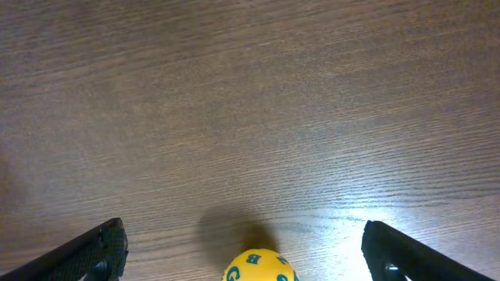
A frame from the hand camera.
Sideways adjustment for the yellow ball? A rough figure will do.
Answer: Right: 1 centimeter
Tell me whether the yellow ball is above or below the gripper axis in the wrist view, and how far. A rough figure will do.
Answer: Down: 10 centimeters
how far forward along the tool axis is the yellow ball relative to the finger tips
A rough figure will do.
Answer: ~6 centimeters
